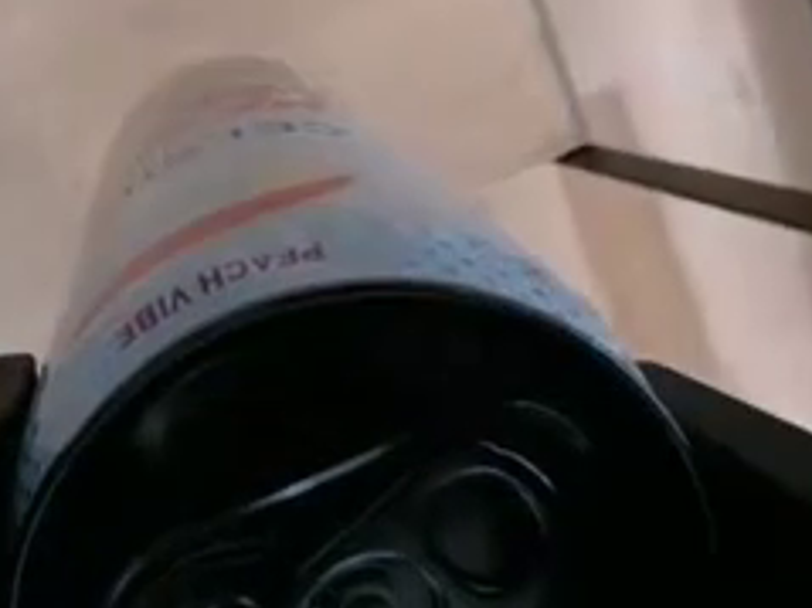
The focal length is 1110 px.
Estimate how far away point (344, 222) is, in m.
0.092
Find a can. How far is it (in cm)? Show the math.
Position in the image: (361, 558)
Edge pixels: (25, 441), (681, 441)
Size in pixels = 681 - 25 = 656 px
Actual size ~ 5.0 cm
Distance from the camera = focal length * actual size / size in pixels = 1110 * 5.0 / 656 = 8.5 cm
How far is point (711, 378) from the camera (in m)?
0.369
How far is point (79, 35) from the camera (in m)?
0.268
